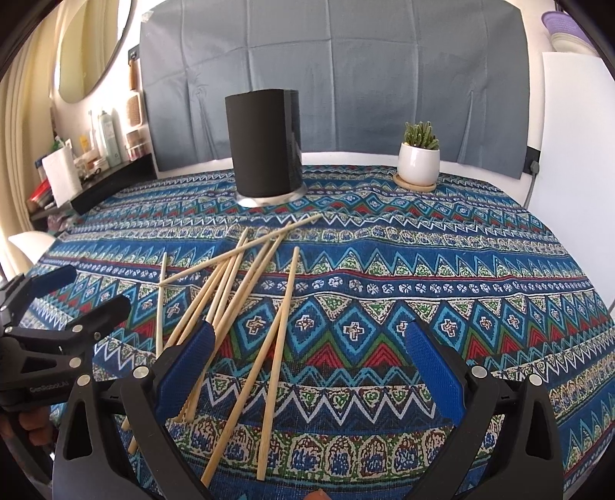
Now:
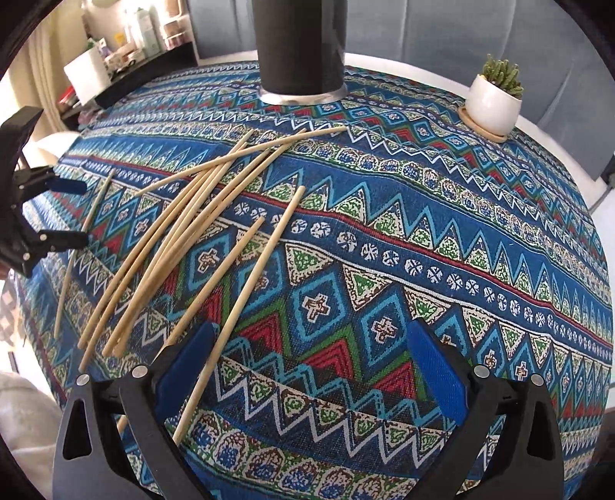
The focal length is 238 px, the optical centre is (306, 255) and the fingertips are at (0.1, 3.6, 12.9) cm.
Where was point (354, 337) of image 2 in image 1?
[389, 339]
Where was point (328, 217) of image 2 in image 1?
[337, 273]
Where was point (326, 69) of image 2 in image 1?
[291, 170]
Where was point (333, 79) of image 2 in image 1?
[295, 178]
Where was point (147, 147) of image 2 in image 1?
[147, 249]
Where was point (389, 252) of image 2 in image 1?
[385, 285]
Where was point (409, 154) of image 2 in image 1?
[372, 222]
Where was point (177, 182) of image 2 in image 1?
[196, 272]
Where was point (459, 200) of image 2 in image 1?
[416, 241]
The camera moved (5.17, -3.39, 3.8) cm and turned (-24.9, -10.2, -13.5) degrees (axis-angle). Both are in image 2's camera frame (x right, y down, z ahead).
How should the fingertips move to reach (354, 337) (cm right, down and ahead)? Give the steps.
Match in image 1: (389, 339)
Lens distortion: too large to triangulate
Depth by eye ≈ 11.2 cm
Right of the camera ≈ 2.4 cm
Down from the camera ≈ 4.1 cm
Offset = (right, down, depth) − fingertips = (2.4, 4.1, 11.2) − (0.1, 3.6, 12.9) = (2.3, 0.5, -1.7) cm
Between the fingers? maybe
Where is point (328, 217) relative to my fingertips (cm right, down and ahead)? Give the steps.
Match in image 1: (337, 273)
Lens distortion: small
Corrected for the turn = (337, 273) rotated by (24.9, 10.2, 13.5) degrees = (392, 178)
Shift in x = 392 − 328 = 64 px
Pixels from centre = 392 − 306 = 86 px
Depth = (focal length × move right − pixels from centre × move ahead) ÷ shift = (238 × 5.17 − 86 × 3.8) ÷ 64 = (1230.46 − 326.8) ÷ 64 = 903.66 ÷ 64 = 14.1 cm
Right of the camera = (x − centre x) × depth ÷ focal length = (328 − 306) × 14.1 ÷ 238 = 1.3 cm
Down from the camera = (y − centre y) × depth ÷ focal length = (217 − 255) × 14.1 ÷ 238 = -2.3 cm
Offset = (right, down, depth) − fingertips = (1.3, -2.3, 14.1) − (0.1, 3.6, 12.9) = (1.2, -5.9, 1.2) cm
Between the fingers? no
